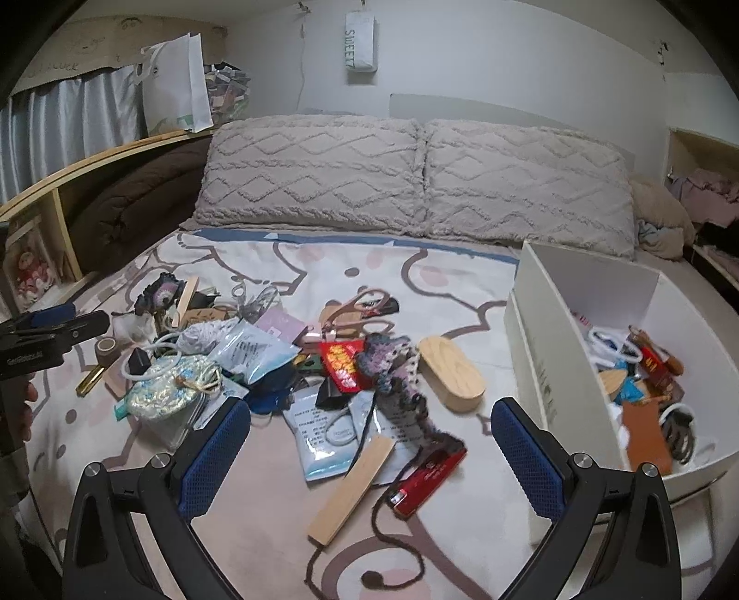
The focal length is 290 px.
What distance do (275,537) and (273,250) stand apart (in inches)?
18.40

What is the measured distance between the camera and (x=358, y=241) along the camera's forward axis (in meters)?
0.534

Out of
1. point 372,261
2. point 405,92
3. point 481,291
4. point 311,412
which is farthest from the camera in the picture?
point 405,92

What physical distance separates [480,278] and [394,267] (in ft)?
0.452

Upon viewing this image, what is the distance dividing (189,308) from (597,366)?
1.715 ft

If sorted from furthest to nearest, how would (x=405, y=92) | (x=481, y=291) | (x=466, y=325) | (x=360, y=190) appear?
1. (x=405, y=92)
2. (x=360, y=190)
3. (x=481, y=291)
4. (x=466, y=325)

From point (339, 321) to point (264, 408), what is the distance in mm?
130

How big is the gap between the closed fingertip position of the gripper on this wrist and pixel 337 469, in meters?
0.112

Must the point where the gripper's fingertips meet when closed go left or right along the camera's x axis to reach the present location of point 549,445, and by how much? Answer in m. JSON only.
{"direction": "right", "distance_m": 0.054}

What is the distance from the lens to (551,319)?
0.708ft

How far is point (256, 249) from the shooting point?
515 millimetres

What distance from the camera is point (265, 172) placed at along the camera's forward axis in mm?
649

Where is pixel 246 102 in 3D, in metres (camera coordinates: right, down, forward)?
(-0.483, -0.830, 0.781)

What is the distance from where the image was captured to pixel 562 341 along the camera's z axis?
0.188 m

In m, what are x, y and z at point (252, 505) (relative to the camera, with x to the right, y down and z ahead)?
(-0.092, 0.144, 0.171)

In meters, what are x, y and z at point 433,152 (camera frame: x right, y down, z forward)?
(0.168, -0.455, 0.672)

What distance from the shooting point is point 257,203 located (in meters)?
0.655

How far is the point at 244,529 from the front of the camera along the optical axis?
0.154 metres

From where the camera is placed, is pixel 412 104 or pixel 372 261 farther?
pixel 412 104

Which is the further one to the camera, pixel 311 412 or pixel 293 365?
pixel 293 365

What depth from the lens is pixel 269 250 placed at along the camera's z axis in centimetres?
50.7

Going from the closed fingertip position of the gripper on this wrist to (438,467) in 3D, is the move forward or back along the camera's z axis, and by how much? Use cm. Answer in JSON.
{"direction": "forward", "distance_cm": 6.8}

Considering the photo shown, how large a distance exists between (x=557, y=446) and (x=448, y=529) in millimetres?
146

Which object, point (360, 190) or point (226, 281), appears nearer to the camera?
point (226, 281)

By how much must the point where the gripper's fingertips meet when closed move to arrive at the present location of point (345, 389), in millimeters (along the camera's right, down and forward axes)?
(-24, 26, 116)

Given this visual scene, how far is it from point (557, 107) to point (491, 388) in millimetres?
1225

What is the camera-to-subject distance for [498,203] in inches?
24.13
